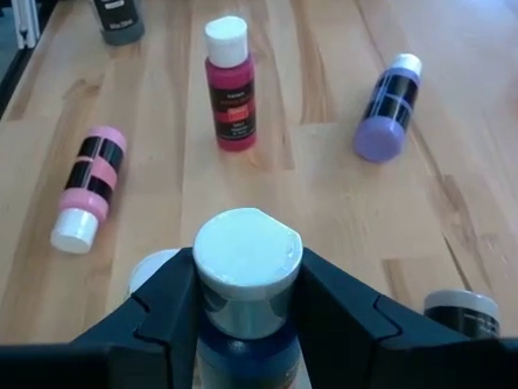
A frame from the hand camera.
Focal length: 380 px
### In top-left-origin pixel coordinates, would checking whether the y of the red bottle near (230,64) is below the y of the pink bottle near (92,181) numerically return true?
yes

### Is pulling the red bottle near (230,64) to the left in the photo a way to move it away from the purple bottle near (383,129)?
yes

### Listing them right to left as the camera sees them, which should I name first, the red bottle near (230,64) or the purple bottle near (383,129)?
the purple bottle

